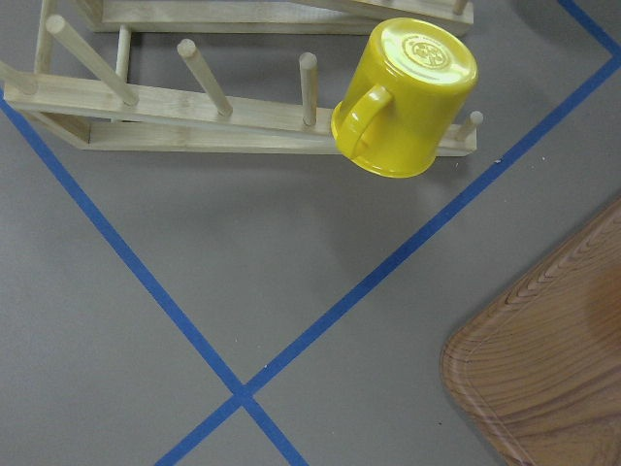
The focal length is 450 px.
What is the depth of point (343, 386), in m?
0.33
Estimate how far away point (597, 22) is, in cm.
36.2
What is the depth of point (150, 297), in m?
0.34
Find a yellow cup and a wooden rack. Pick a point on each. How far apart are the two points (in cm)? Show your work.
Yellow cup: pixel (414, 77), depth: about 23.9 cm
Wooden rack: pixel (197, 121), depth: about 28.9 cm
Offset across the image: about 12.8 cm
Depth offset = 28.9 - 23.9 = 5.0 cm
Total distance = sqrt(offset across the image^2 + depth offset^2) = sqrt(12.8^2 + 5.0^2) = 13.7 cm
